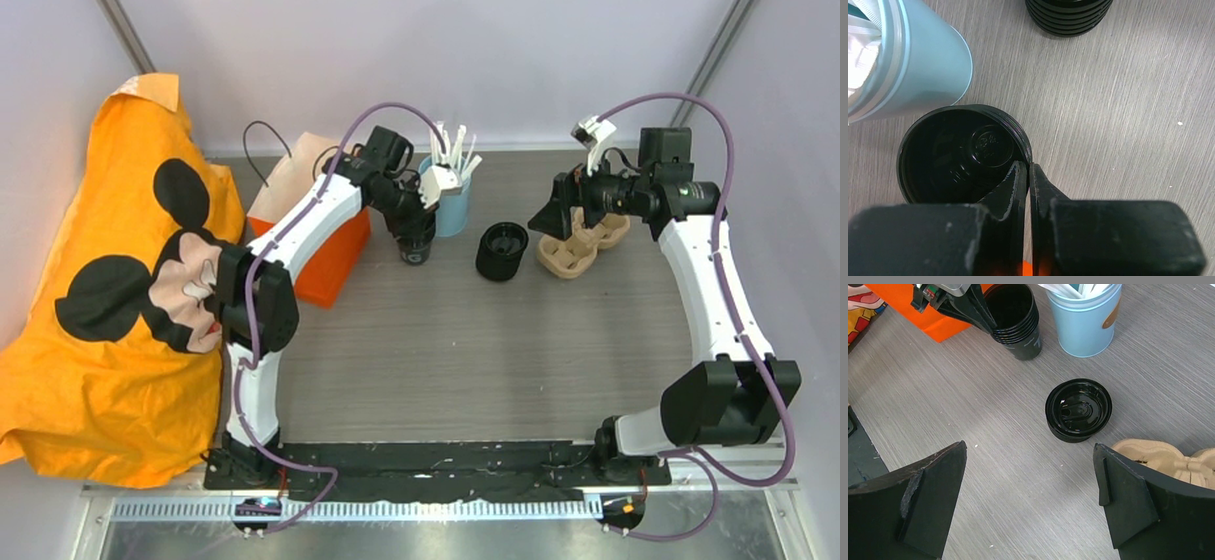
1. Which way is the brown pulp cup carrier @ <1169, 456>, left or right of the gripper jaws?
right
